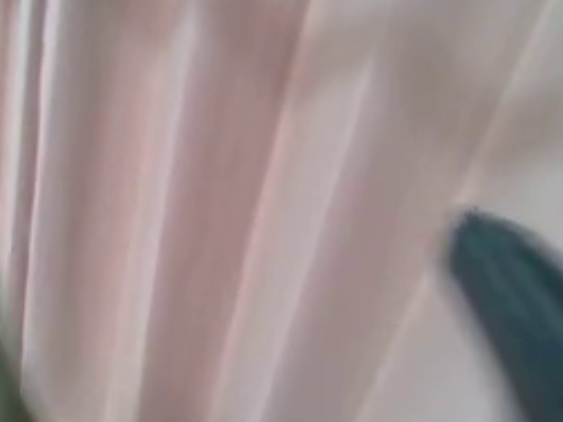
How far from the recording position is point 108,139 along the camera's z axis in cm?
80.9

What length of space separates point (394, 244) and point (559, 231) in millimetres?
145

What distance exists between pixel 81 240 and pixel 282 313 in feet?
0.854

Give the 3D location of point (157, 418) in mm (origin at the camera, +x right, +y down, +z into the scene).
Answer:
(-169, 285, 965)

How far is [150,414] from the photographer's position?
964mm

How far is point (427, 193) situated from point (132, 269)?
1.257 ft

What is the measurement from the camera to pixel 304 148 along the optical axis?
29.84 inches

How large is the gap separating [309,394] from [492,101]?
0.407 metres

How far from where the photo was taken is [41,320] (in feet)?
3.089

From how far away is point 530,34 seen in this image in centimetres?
61.9

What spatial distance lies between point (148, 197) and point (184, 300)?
0.420ft

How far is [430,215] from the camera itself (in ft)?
2.342

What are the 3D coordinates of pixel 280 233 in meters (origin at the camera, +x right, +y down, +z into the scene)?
(-0.003, 0.026, 0.805)

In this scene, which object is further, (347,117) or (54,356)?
(54,356)

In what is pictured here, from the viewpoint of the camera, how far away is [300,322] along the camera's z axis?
0.839 meters

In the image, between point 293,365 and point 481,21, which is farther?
point 293,365

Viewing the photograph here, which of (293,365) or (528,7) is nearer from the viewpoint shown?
(528,7)

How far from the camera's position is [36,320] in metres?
0.943

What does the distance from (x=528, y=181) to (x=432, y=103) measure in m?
0.111

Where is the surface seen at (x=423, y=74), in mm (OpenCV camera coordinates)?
(121, -117, 673)

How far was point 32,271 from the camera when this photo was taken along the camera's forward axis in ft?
3.009
